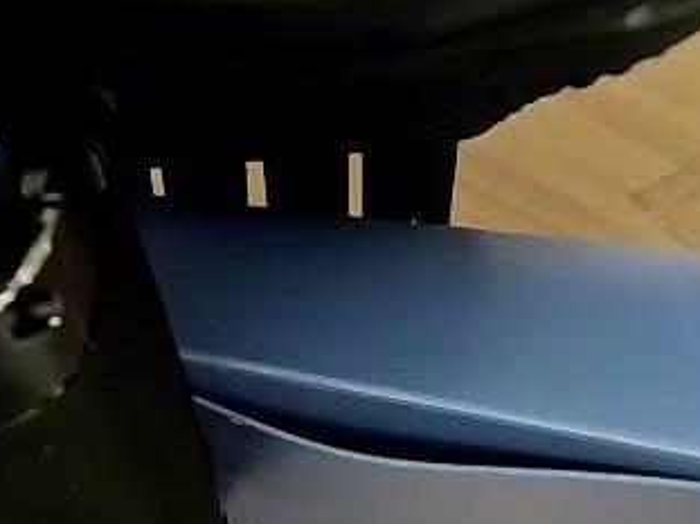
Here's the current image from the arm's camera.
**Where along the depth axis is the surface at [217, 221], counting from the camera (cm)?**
approx. 9.3cm

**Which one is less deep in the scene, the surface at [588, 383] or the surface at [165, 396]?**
the surface at [165, 396]

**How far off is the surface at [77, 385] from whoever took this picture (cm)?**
approx. 5.6cm

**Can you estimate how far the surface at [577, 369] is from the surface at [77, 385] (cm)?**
approx. 6.0cm

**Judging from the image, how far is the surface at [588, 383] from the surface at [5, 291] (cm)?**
approx. 6.7cm

